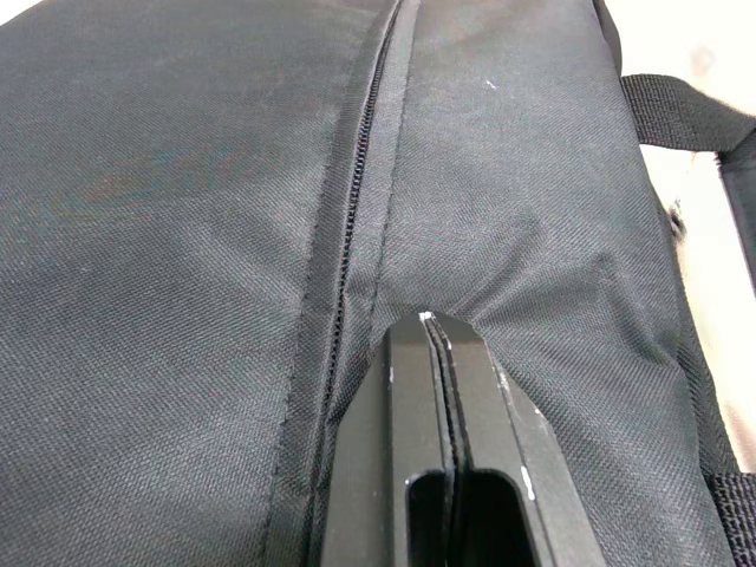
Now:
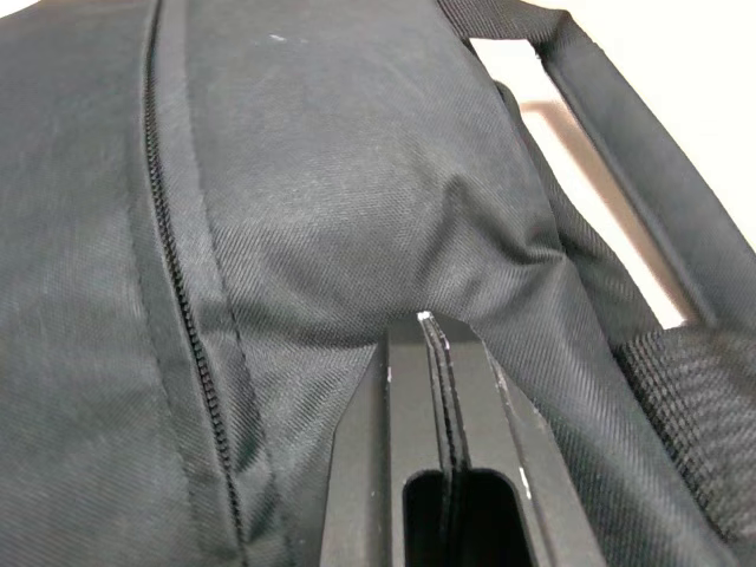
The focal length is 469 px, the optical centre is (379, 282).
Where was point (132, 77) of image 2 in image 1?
[363, 69]
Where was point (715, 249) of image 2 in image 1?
out of view
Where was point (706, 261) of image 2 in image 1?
out of view
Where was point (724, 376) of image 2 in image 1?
out of view
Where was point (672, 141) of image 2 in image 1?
out of view
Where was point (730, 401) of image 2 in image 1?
out of view
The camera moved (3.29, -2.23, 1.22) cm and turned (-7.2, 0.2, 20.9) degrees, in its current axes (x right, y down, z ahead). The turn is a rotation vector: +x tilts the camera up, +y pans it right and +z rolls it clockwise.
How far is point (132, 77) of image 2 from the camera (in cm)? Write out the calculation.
In image 1: (363, 69)
Lens distortion: small
Corrected for the turn = (363, 69) rotated by (7.2, -0.2, -20.9) degrees = (269, 16)
Parallax in x = 269 - 132 = 137 px
Pixels from centre = 269 - 379 = -110 px
Depth = (focal length * move right - pixels from centre * move ahead) / parallax = (469 * 3.29 - (-110) * 1.22) / 137 = (1543.01 - (-134.2)) / 137 = 1677.21 / 137 = 12.2 cm
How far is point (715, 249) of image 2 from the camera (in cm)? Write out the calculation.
In image 1: out of view, so can't triangulate
Estimated depth ~ 10.7 cm
